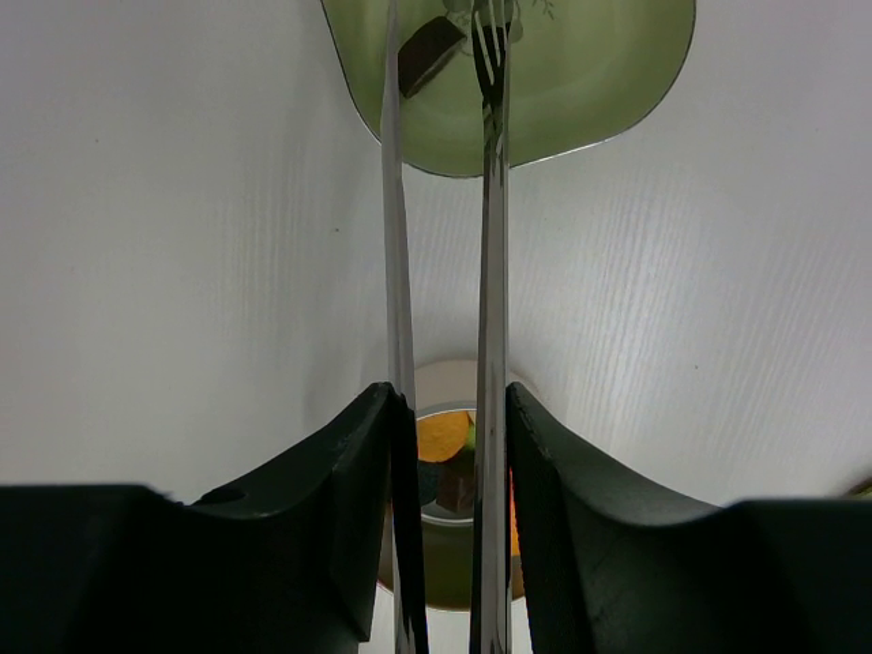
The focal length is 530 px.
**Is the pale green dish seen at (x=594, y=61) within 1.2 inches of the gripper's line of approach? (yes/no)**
no

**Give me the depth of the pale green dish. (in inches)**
roughly 9.4 inches

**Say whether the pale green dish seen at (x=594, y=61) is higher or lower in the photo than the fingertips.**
higher

